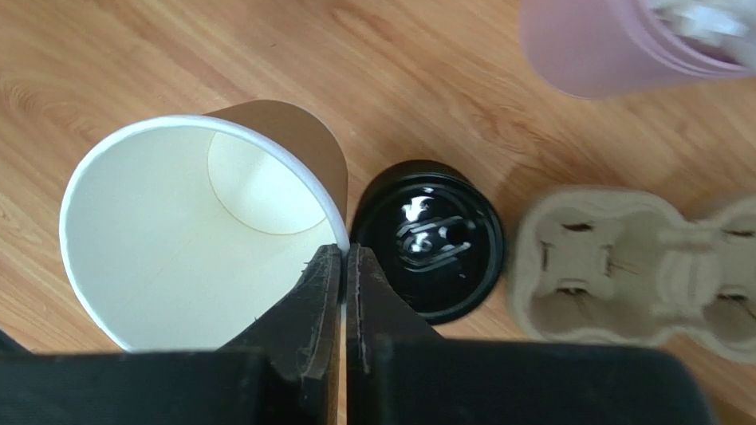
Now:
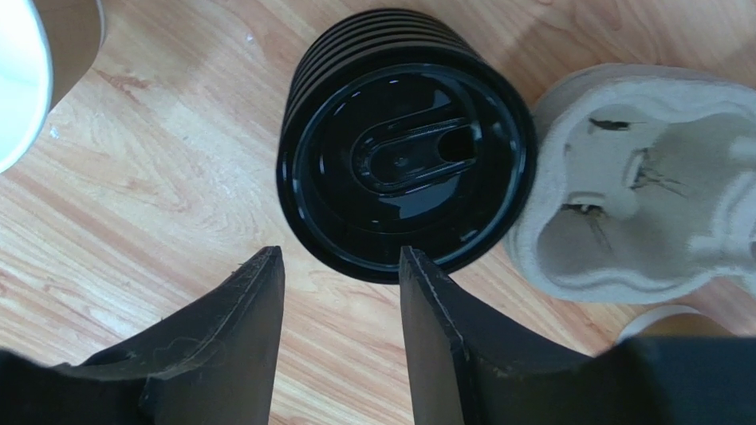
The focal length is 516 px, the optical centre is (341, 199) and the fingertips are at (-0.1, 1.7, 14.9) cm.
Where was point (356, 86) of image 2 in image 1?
[392, 198]
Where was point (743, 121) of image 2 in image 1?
[656, 216]
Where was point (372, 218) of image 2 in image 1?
[407, 284]
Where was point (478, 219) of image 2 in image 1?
[475, 282]
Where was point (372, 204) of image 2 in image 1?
[407, 275]
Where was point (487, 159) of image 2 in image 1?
[477, 244]
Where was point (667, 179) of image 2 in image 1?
[626, 264]
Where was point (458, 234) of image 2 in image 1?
[461, 297]
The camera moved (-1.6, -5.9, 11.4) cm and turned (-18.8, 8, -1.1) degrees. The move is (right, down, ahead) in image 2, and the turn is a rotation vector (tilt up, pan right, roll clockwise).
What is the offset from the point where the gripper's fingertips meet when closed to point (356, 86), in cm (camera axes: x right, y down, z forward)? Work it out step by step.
Match in image 1: (392, 198)
Lens distortion: small
Without the rotation = (392, 198) rotated by (18.8, -8, 1.1) degrees = (322, 23)
Shift in y = 23 − 86 = -63 px
Pixels from centre = 23 − 199 = -176 px
Depth = (focal length × move down − pixels from centre × move ahead) / shift = (516 × (-5.9) − (-176) × 11.4) / (-63) = (-3044.4 − (-2006.4)) / (-63) = -1038 / (-63) = 16.5 cm
Right of the camera = (x − centre x) × depth / focal length = (356 − 341) × 16.5 / 516 = 0.5 cm
Down from the camera = (y − centre y) × depth / focal length = (86 − 199) × 16.5 / 516 = -3.6 cm
Offset = (right, down, depth) − fingertips = (0.5, -3.6, 16.5) − (-0.1, 1.7, 14.9) = (0.6, -5.3, 1.6) cm
Between the fingers? no
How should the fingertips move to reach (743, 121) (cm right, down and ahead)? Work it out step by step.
Match in image 1: (656, 216)
Lens distortion: small
Without the rotation = (656, 216) rotated by (18.8, -8, 1.1) degrees = (576, 52)
Shift in x = 576 − 743 = -167 px
Pixels from centre = 576 − 341 = 235 px
Depth = (focal length × move right − pixels from centre × move ahead) / shift = (516 × (-1.6) − 235 × 11.4) / (-167) = (-825.6 − 2679) / (-167) = -3504.6 / (-167) = 21.0 cm
Right of the camera ≈ 16.6 cm
Down from the camera ≈ -3.2 cm
Offset = (right, down, depth) − fingertips = (16.6, -3.2, 21.0) − (-0.1, 1.7, 14.9) = (16.7, -4.9, 6.1) cm
Between the fingers? no
